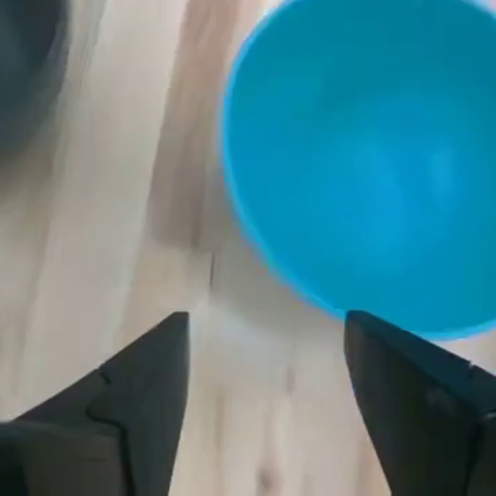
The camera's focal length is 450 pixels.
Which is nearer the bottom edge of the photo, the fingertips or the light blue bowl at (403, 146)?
The fingertips
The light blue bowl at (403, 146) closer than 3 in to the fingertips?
No
